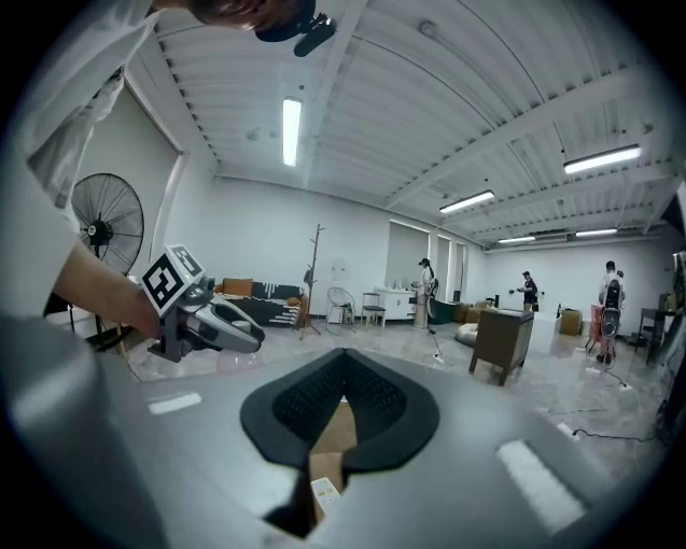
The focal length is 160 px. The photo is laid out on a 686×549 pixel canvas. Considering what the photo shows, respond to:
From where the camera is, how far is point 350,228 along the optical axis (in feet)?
11.623

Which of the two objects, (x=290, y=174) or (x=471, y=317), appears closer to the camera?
(x=290, y=174)

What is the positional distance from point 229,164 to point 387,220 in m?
3.748

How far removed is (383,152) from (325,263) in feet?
7.609

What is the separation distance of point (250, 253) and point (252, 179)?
5.044 ft

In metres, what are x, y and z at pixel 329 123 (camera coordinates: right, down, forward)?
(-0.190, -1.962, 1.641)

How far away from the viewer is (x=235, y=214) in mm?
2872

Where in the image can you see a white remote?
(325,492)

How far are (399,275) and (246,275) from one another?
11.644 feet

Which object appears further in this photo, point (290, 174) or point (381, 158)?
point (290, 174)

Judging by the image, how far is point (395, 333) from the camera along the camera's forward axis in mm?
2938

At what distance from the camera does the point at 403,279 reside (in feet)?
13.422

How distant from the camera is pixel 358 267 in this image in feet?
11.866

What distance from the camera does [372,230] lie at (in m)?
3.694

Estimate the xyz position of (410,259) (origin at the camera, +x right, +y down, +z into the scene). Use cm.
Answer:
(183.1, -39.0, 417.5)

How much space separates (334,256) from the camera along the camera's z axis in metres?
3.466

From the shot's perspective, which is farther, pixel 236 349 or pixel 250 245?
pixel 250 245

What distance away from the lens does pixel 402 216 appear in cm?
400.0
